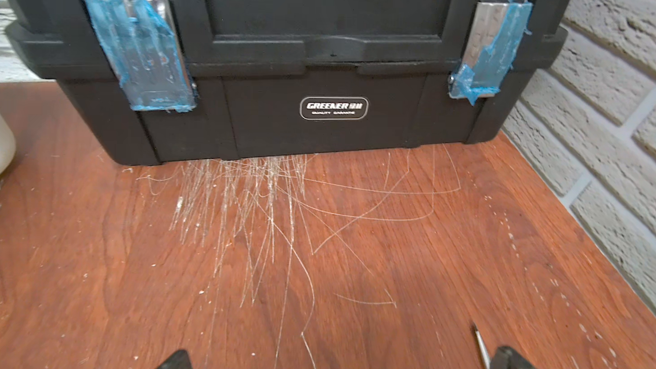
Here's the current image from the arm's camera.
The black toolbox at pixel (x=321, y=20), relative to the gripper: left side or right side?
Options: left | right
left
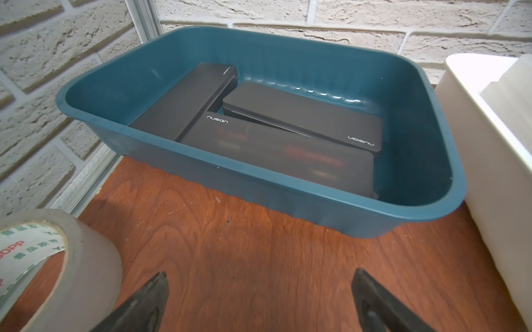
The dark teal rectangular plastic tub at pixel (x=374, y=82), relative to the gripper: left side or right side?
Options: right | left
right
